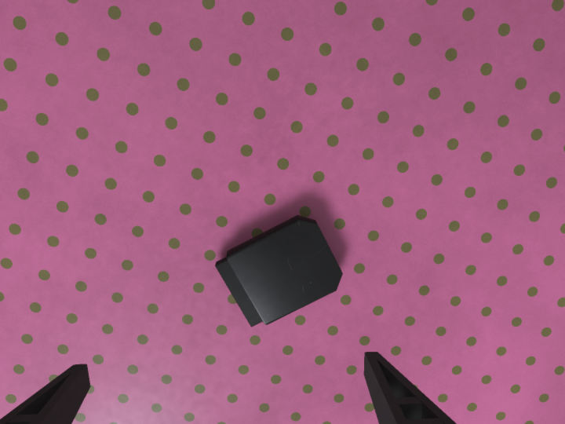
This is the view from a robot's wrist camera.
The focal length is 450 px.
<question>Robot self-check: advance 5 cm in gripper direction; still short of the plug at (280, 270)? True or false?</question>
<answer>true</answer>
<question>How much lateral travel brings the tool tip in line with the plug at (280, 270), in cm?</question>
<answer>Close to 1.5 cm to the right.</answer>
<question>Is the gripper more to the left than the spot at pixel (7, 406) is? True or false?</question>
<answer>false</answer>
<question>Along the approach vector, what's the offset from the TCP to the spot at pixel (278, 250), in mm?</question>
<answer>95 mm.</answer>
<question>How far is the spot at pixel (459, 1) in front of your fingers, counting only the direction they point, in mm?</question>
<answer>Looks like 106 mm.</answer>
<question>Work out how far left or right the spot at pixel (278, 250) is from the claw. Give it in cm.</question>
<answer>1.4 cm to the right.</answer>
